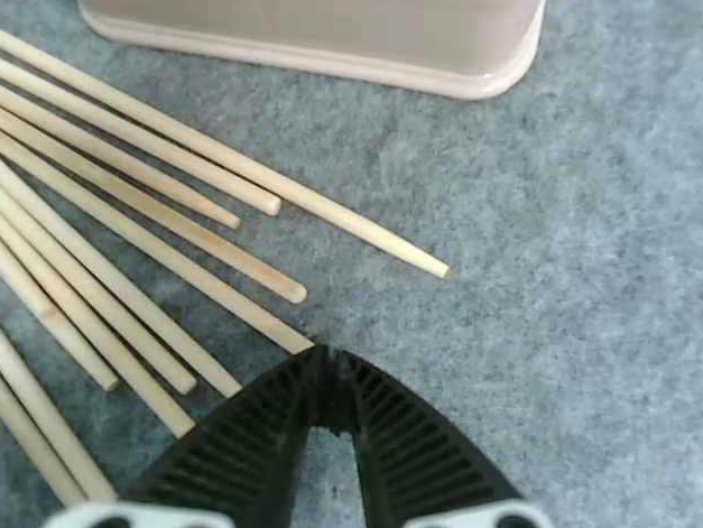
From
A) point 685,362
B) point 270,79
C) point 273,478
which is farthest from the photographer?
point 270,79

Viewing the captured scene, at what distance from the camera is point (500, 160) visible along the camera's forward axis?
14.1cm

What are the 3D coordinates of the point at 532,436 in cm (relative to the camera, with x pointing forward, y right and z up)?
(12.9, 4.6, -4.4)

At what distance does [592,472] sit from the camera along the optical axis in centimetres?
12.6

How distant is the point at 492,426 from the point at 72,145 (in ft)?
0.480

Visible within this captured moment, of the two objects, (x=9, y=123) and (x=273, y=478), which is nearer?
(x=273, y=478)

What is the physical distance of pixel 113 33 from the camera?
0.159 meters

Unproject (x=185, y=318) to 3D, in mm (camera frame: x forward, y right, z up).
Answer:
(144, -47, -15)

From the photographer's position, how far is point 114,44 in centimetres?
16.0

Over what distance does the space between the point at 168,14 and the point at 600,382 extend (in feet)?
0.511

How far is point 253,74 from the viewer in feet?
0.504

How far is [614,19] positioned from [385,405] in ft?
0.420

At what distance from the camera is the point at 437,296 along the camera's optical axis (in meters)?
0.137

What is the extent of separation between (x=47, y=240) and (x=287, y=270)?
71 millimetres

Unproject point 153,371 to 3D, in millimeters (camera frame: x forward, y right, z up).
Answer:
(142, -55, -30)

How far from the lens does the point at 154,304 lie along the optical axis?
0.470 feet

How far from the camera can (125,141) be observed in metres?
0.155

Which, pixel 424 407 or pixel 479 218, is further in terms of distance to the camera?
pixel 479 218

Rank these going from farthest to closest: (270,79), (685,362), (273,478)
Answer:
1. (270,79)
2. (685,362)
3. (273,478)

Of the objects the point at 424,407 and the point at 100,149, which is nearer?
the point at 424,407

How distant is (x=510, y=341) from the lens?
5.24 inches

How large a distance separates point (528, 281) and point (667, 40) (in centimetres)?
8.1

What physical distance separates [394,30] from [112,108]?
88 millimetres
